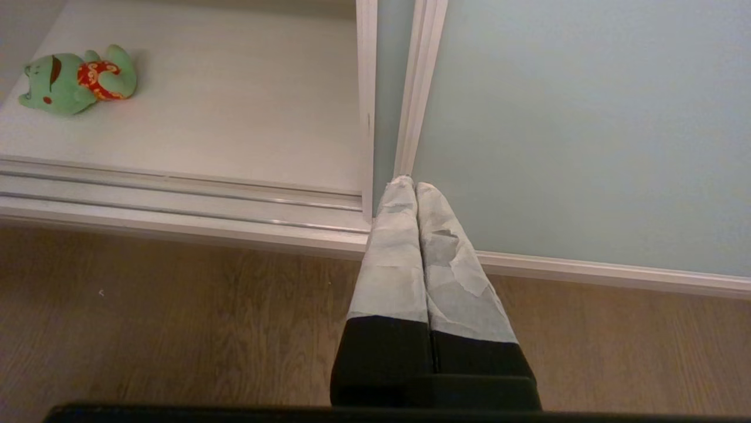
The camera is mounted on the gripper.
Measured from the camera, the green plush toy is 686 millimeters away.
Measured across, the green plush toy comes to 108 millimeters.
